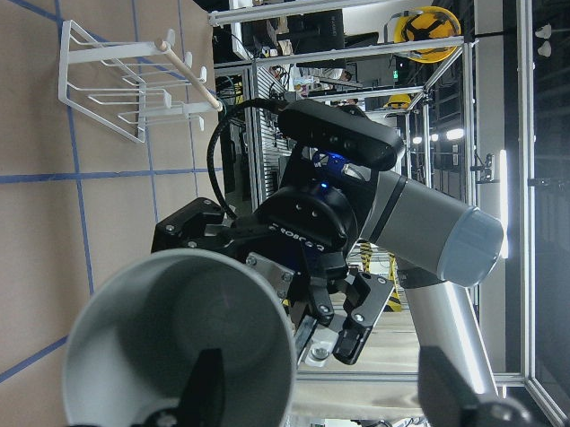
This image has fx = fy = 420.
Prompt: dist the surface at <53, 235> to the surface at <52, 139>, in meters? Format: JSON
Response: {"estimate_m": 0.14}

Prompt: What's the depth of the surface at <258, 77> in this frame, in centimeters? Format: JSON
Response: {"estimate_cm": 192}

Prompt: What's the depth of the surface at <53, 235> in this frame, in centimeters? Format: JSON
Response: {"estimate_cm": 60}

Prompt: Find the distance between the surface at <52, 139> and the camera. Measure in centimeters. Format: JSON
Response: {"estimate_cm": 61}

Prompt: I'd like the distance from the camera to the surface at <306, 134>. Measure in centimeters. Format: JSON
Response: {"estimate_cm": 27}

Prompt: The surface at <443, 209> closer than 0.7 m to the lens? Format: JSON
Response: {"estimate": true}

